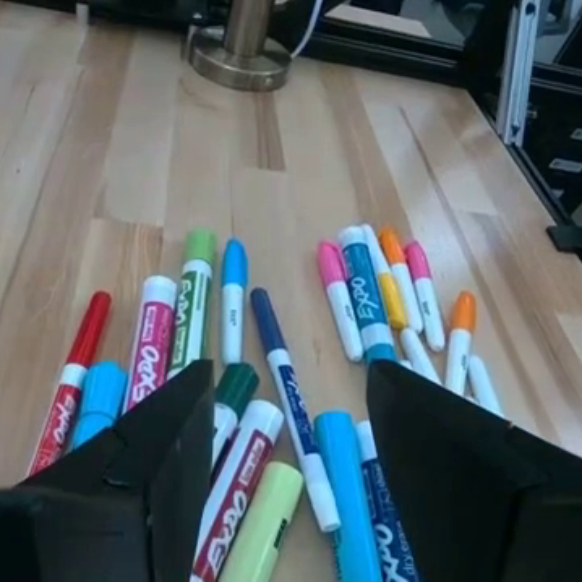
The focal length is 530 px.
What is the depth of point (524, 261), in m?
0.387
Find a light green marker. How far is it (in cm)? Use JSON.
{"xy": [200, 250], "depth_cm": 30.2}
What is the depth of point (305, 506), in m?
0.229
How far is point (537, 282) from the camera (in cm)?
37.4
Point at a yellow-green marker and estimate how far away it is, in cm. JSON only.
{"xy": [271, 509], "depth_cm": 20.9}
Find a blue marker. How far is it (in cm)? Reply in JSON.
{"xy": [318, 487], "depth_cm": 22.0}
